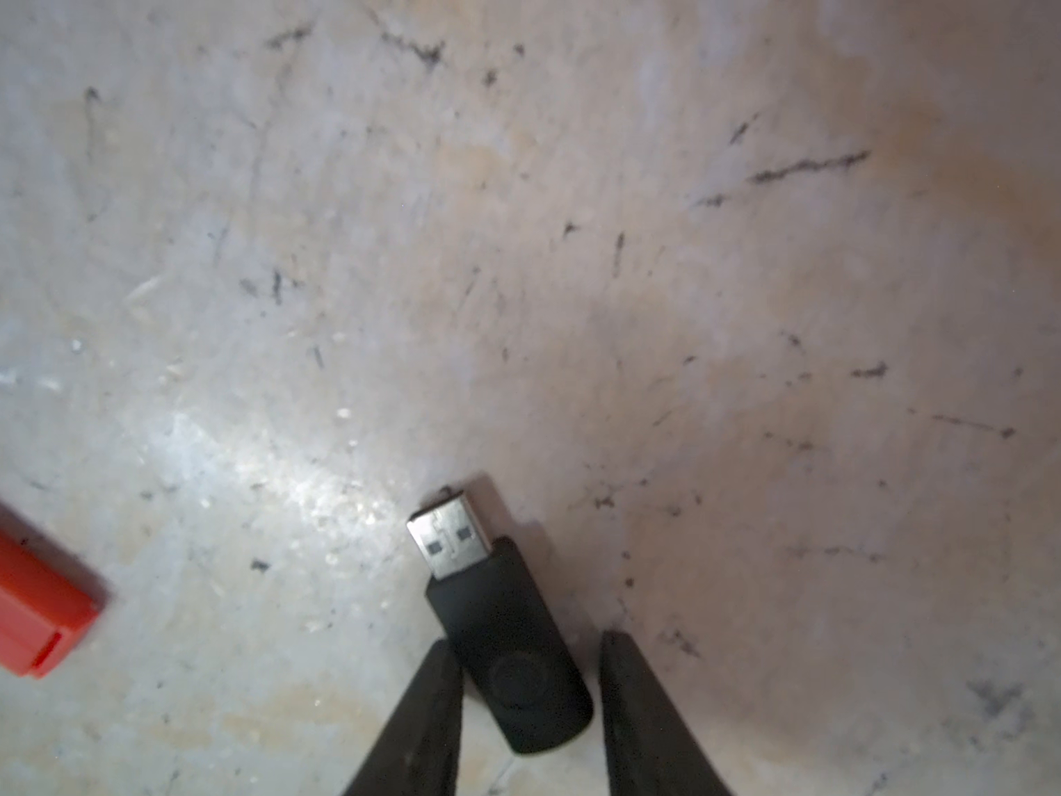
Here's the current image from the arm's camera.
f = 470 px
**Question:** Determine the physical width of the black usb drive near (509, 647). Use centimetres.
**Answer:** 1.9 cm.

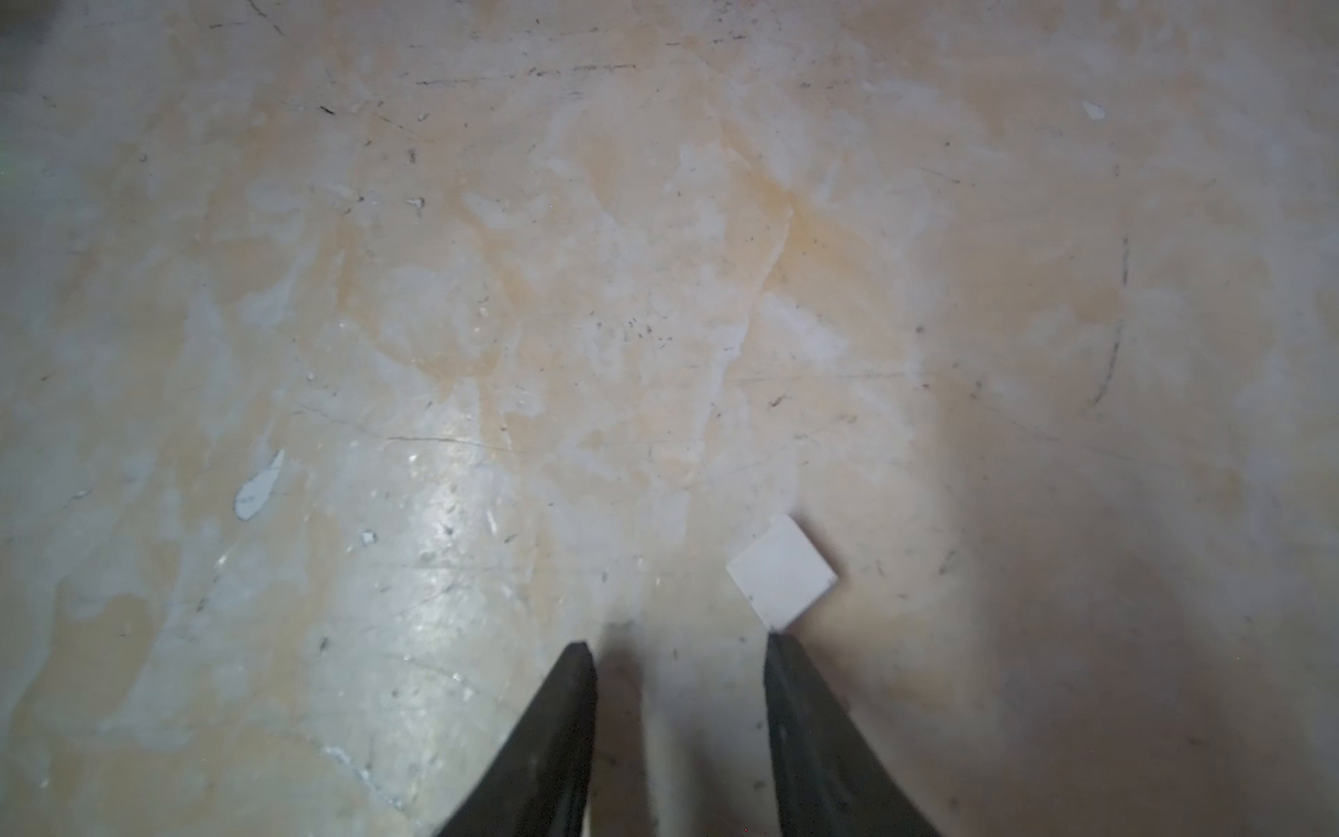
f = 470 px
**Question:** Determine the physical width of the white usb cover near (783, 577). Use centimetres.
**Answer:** 1.8 cm.

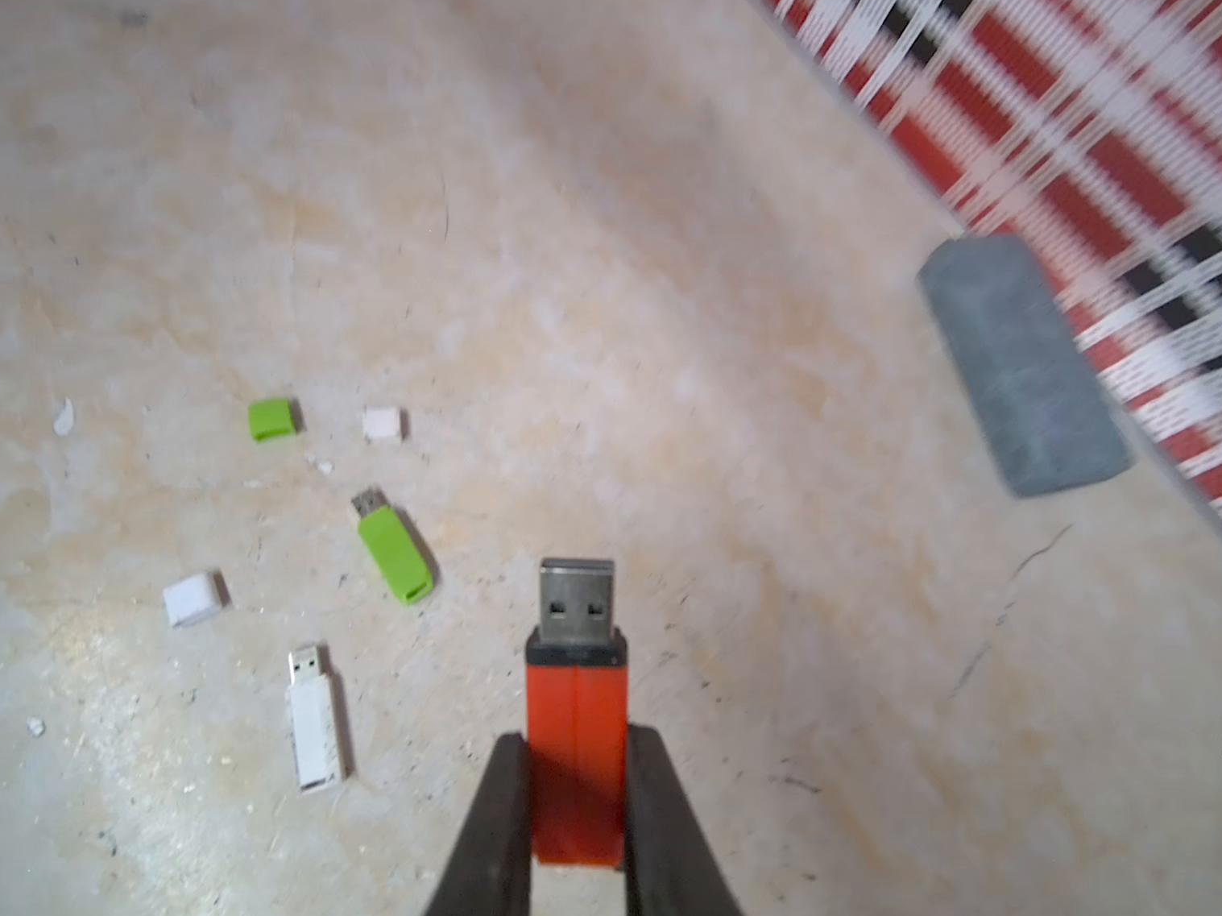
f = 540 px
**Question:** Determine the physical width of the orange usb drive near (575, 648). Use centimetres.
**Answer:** 1.6 cm.

